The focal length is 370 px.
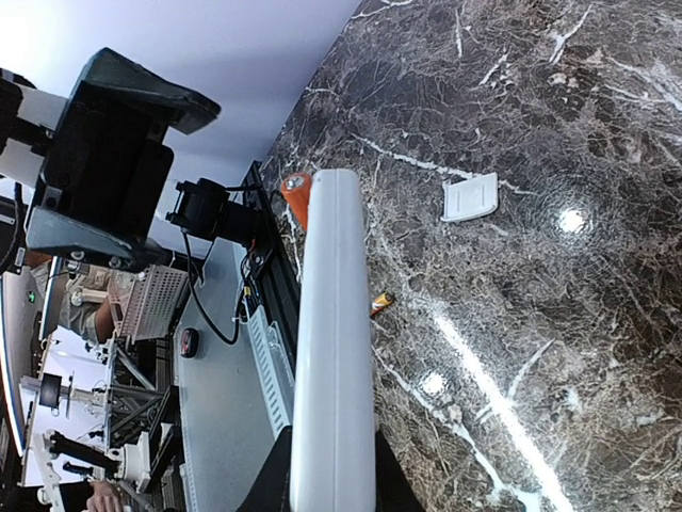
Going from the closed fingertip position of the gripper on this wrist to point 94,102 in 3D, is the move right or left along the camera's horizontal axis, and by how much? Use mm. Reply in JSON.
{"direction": "left", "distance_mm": 116}

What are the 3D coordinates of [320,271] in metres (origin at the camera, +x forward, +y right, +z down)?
(0.089, -0.003, 0.003)

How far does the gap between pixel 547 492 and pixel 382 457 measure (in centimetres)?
16.3

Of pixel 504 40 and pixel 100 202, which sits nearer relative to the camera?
pixel 100 202

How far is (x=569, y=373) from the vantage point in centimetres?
17.1

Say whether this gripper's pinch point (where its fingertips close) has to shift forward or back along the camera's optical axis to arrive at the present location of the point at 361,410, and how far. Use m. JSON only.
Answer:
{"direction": "back", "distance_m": 0.025}

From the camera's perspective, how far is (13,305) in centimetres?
279.3

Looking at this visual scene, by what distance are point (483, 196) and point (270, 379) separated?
0.329 m

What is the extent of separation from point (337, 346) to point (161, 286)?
925 millimetres

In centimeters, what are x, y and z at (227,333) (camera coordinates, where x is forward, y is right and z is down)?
(59.8, -17.7, 13.0)

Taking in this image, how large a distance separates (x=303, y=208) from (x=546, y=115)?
21.6cm

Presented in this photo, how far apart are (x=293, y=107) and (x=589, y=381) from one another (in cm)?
68.1

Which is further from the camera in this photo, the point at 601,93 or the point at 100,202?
the point at 601,93

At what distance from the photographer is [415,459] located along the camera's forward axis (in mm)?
239

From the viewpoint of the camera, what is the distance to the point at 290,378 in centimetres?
39.8

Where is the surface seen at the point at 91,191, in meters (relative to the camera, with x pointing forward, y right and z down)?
(0.156, -0.122, -0.033)

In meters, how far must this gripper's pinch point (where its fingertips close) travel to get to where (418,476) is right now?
0.186

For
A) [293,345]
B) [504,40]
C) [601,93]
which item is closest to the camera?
[601,93]

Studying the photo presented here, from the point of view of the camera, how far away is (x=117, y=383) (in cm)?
278.7

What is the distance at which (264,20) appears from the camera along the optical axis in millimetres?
567

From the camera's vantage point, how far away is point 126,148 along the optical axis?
166 mm

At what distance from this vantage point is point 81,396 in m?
2.553

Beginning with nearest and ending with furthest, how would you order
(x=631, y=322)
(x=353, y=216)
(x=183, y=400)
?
1. (x=353, y=216)
2. (x=631, y=322)
3. (x=183, y=400)

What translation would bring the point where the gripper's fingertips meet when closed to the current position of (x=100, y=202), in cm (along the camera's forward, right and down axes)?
(6.9, -12.0, -8.0)

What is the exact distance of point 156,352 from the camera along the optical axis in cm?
313.4

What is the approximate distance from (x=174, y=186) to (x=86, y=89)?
15.31 inches
